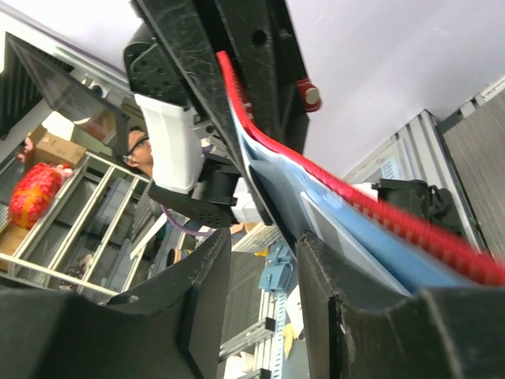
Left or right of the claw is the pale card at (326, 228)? right
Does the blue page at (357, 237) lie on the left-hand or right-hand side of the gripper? right
